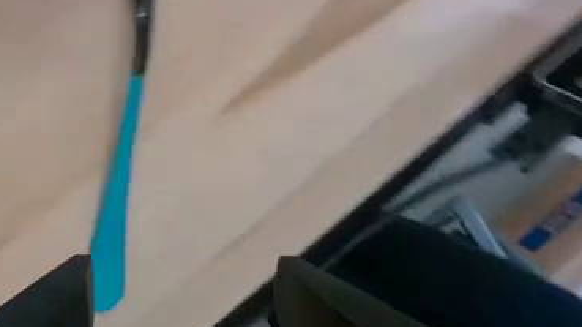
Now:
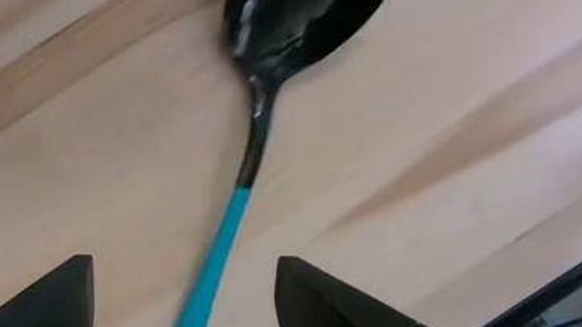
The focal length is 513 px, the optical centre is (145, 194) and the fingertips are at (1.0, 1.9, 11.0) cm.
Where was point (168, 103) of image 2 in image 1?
[61, 5]
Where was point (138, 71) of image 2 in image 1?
out of view
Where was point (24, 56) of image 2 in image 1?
out of view
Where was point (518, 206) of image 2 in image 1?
[384, 81]
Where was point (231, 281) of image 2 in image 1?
[142, 164]
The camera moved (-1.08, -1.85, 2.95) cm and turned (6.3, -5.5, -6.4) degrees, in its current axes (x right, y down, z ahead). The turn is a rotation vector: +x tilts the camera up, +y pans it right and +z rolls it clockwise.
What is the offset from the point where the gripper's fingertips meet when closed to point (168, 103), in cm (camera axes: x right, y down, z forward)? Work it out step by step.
Match in image 1: (61, 5)
Lens distortion: small
Without the rotation = (61, 5) rotated by (-6.3, 5.5, 6.4) degrees = (130, 63)
Shift in y = 63 − 103 = -40 px
Pixels from centre = 63 − 194 = -131 px
Depth = (focal length × move down − pixels from centre × move ahead) / shift = (513 × (-1.85) − (-131) × 2.95) / (-40) = (-949.05 − (-386.45)) / (-40) = -562.6 / (-40) = 14.1 cm
Right of the camera = (x − centre x) × depth / focal length = (168 − 145) × 14.1 / 513 = 0.6 cm
Down from the camera = (y − centre y) × depth / focal length = (103 − 194) × 14.1 / 513 = -2.5 cm
From the fingertips = (right, down, depth) − fingertips = (0.6, -2.5, 14.1) − (1.0, 1.9, 11.0) = (-0.4, -4.4, 3.1) cm
Between the fingers? no
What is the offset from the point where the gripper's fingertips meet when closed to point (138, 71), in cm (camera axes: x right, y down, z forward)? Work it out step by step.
Match in image 1: out of view, so can't triangulate
Depth by eye ≈ 12.5 cm
Right of the camera = (x − centre x) × depth / focal length = (138 − 145) × 12.5 / 513 = -0.2 cm
Down from the camera = (y − centre y) × depth / focal length = (71 − 194) × 12.5 / 513 = -3.0 cm
From the fingertips = (right, down, depth) − fingertips = (-0.2, -3.0, 12.5) − (1.0, 1.9, 11.0) = (-1.2, -4.9, 1.5) cm
Between the fingers? no
